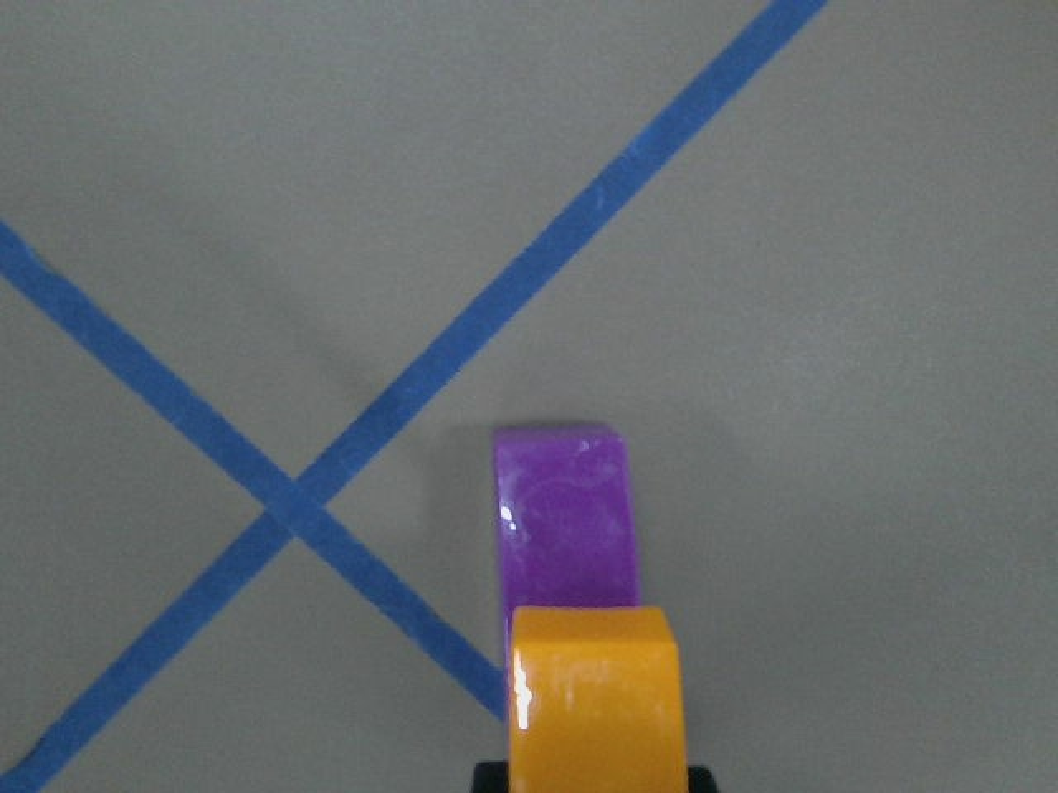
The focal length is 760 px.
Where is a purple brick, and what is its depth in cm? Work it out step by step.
Location: (566, 519)
Opposite edges: (498, 540), (633, 530)
Apparent size = √((633 − 498)² + (540 − 530)²) = 135 px
Actual size ≈ 3.0 cm
Depth = focal length × actual size ÷ apparent size = 760 × 3.0 ÷ 135 = 16.9 cm
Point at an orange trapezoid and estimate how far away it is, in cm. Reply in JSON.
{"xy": [597, 694], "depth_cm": 13.5}
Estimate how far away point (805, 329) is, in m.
0.196
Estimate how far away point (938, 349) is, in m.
0.199
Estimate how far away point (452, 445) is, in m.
0.193
